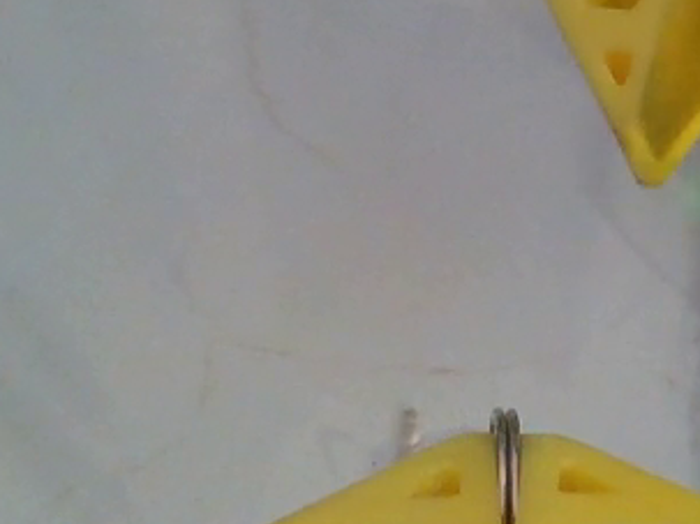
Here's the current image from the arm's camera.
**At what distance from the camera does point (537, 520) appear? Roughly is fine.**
~74 millimeters

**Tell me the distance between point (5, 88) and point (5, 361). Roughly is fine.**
~207 millimeters

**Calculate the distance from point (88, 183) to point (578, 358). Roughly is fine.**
~285 millimeters

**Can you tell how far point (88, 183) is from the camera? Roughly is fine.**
~529 millimeters

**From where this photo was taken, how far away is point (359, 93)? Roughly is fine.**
~562 millimeters

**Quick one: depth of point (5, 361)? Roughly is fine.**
~456 millimeters

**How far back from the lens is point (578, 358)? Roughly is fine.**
~428 millimeters

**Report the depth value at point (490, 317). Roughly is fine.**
~448 millimeters

